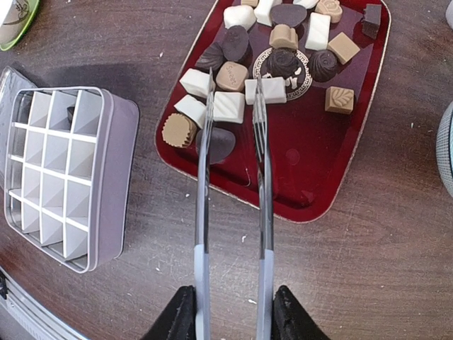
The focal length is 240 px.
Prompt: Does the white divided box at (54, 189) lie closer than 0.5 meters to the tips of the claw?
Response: Yes.

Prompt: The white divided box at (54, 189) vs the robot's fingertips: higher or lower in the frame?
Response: The white divided box at (54, 189) is higher in the frame.

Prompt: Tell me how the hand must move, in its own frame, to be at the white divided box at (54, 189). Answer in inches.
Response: The gripper should go 8.1 inches to the left, 1.0 inches down and 5.2 inches forward.

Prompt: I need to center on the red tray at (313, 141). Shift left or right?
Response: I'm going with right.

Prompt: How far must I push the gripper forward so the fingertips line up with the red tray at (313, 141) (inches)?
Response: Close to 5.2 inches.

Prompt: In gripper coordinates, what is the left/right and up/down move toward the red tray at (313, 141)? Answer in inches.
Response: The sideways and vertical offset from the gripper's axis to the red tray at (313, 141) is 2.8 inches to the right and 1.1 inches up.

